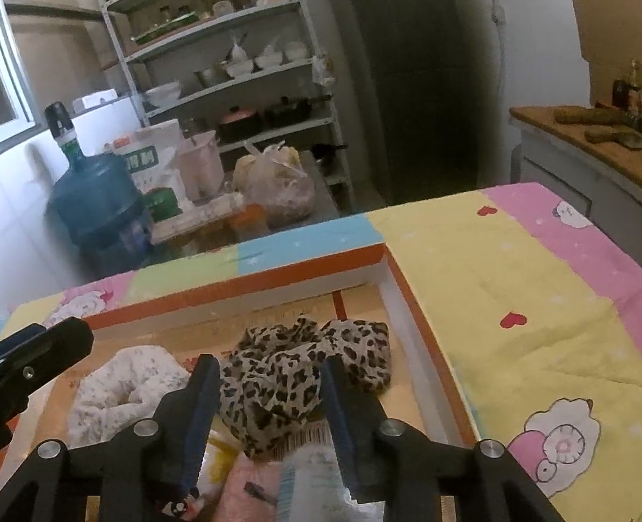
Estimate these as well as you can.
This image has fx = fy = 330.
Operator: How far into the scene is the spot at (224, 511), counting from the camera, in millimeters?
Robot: Roughly 107mm.
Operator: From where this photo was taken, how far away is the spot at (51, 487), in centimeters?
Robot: Roughly 4.0cm.
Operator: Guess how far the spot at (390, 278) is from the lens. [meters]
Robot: Roughly 0.217m.
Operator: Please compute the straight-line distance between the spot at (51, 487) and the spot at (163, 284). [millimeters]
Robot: Roughly 283mm.
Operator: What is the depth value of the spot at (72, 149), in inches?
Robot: Roughly 27.4in.
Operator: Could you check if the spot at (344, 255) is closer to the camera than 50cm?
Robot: Yes.
